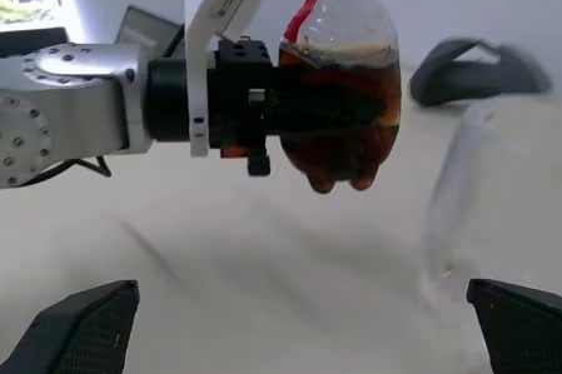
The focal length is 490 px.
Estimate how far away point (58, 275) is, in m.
0.363
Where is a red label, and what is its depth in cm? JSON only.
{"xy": [292, 33], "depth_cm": 26.3}
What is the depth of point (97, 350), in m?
0.078
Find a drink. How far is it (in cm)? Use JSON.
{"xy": [331, 158], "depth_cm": 29.5}
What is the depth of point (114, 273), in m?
0.365
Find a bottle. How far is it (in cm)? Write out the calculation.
Position in the image: (339, 39)
Edges: (299, 71), (398, 70)
Apparent size = √((398 - 299)² + (71 - 70)²) = 99 px
Actual size ≈ 5.4 cm
Depth = focal length · actual size / apparent size = 490 · 5.4 / 99 = 26.7 cm
